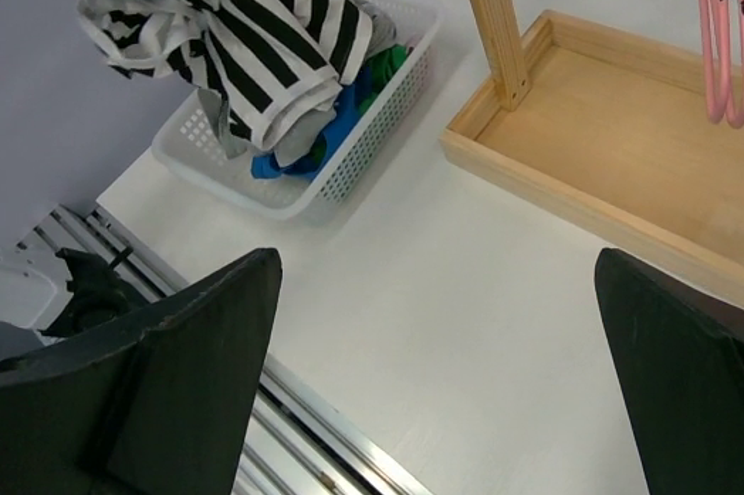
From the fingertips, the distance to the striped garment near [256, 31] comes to 0.444m.
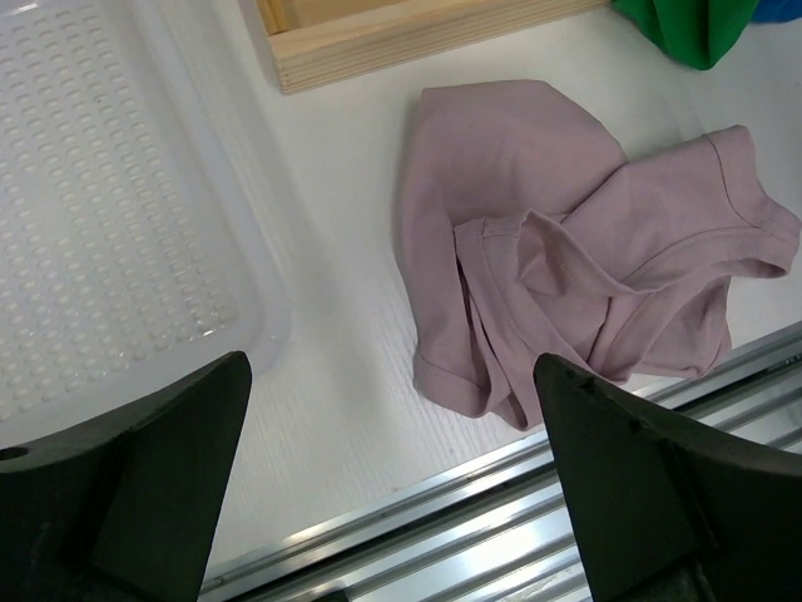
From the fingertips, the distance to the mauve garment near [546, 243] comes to 0.219m.
